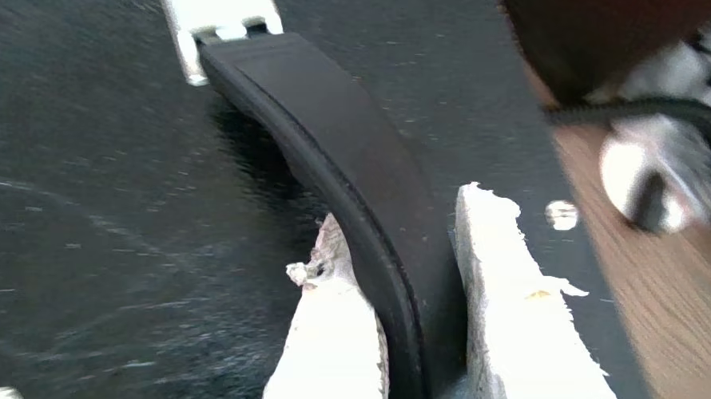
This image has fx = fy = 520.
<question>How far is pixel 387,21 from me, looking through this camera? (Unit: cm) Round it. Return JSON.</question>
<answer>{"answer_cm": 16}</answer>
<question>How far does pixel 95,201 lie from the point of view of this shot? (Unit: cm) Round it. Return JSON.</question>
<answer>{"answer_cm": 14}</answer>
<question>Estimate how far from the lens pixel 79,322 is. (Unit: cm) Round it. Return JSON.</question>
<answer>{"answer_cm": 13}</answer>
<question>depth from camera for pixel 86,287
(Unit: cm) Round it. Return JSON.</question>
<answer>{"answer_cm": 13}</answer>
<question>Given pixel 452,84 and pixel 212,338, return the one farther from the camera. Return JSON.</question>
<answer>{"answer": "pixel 452,84"}</answer>
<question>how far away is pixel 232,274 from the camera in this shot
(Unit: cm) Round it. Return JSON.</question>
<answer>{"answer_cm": 13}</answer>
